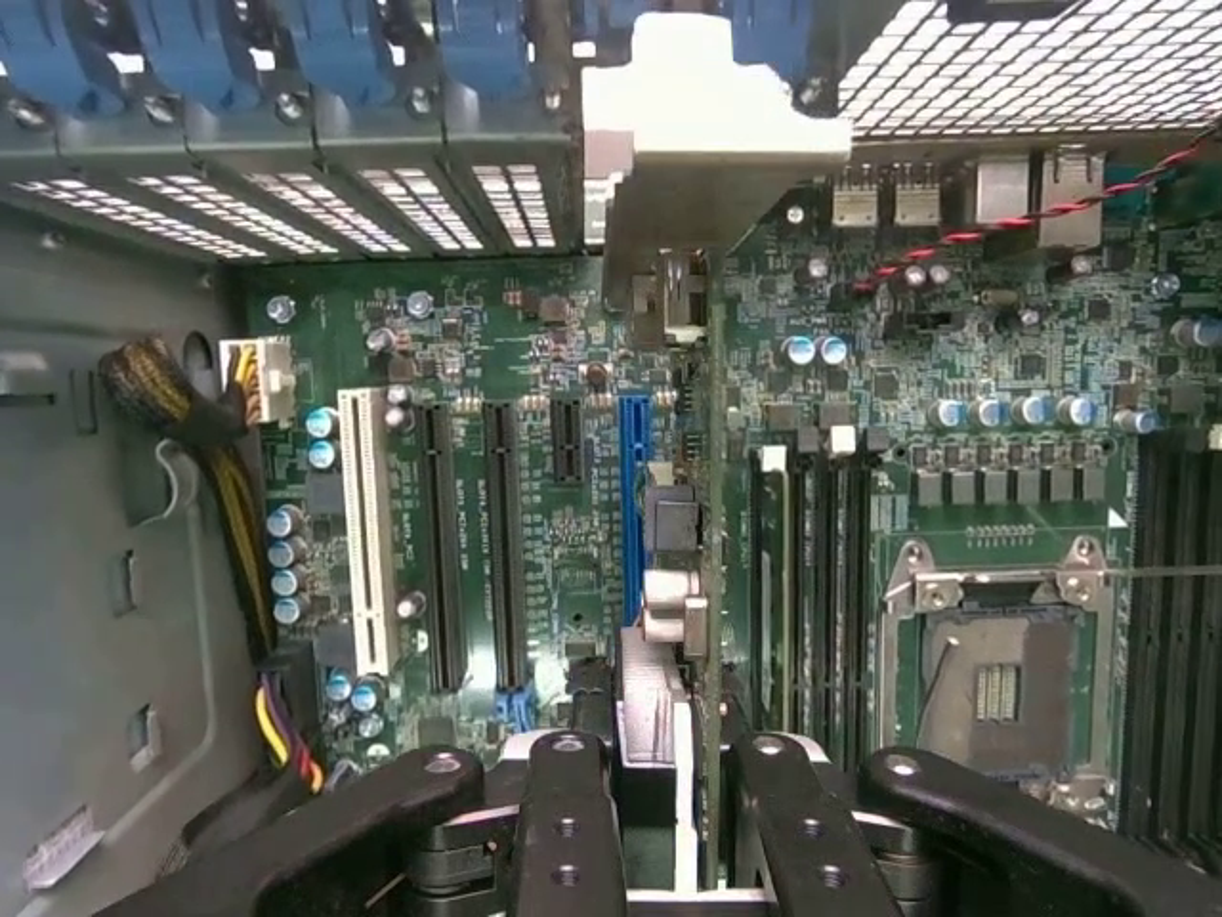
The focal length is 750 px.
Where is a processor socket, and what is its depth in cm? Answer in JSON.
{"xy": [993, 677], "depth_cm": 24.4}
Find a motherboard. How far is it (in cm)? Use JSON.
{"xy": [957, 323], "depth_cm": 23.0}
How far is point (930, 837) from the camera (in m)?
0.10
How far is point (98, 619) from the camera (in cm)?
16.6
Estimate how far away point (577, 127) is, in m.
0.12
